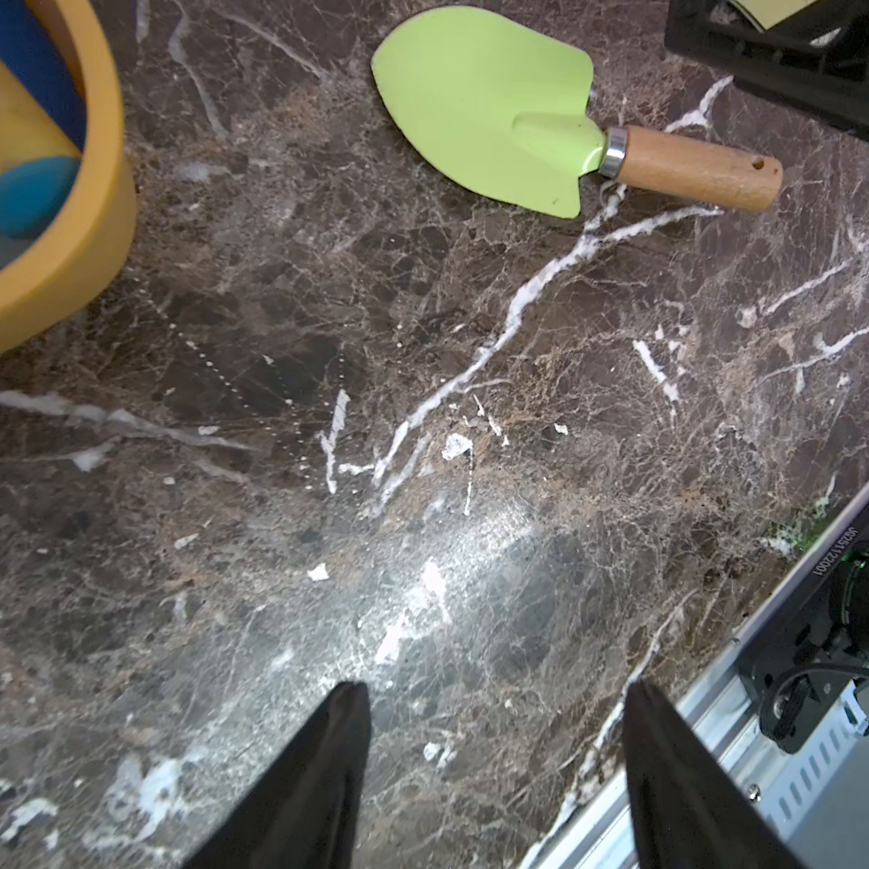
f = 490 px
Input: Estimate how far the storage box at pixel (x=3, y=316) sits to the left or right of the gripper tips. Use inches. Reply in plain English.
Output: Compared with the fingertips, the storage box at pixel (x=3, y=316) sits off to the side by 4.3 in to the left.
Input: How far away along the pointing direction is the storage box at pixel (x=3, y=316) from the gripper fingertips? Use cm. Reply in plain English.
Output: In the pointing direction, the distance still to close between the jaws and the storage box at pixel (x=3, y=316) is 4.3 cm.
